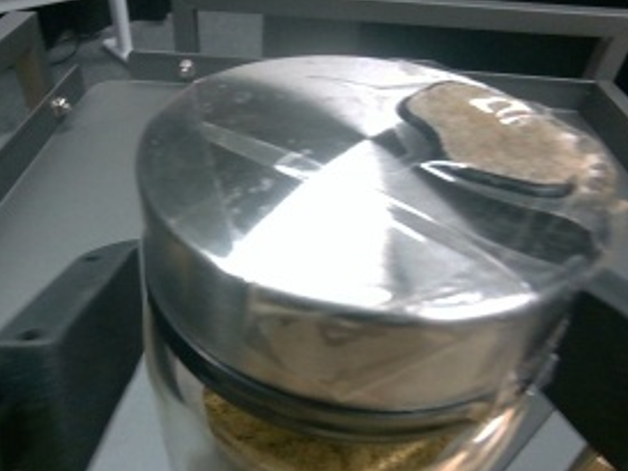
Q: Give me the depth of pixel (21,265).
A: I'd say 175mm.
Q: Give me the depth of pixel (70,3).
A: I'd say 2539mm.
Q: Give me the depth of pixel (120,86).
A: I'd say 284mm.
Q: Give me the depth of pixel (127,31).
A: I'd say 2416mm.
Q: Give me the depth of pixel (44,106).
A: I'd say 232mm.
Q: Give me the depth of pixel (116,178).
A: I'd say 219mm.
